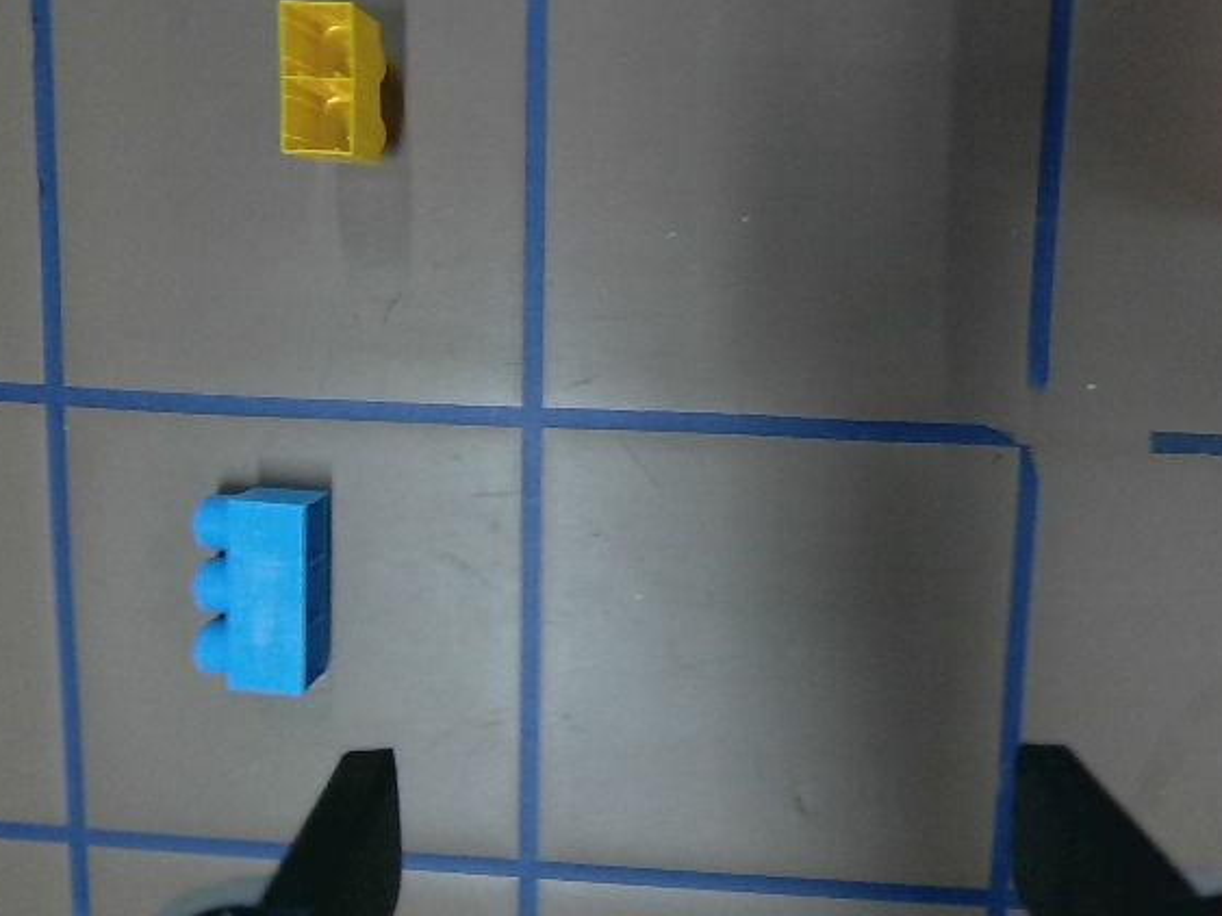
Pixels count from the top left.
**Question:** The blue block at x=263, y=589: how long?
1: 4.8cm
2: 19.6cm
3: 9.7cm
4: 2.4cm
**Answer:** 3: 9.7cm

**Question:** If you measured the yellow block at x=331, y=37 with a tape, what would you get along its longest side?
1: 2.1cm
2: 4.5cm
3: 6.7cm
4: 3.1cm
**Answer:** 3: 6.7cm

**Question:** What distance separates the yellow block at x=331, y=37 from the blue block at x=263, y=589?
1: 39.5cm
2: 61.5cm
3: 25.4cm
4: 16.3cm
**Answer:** 3: 25.4cm

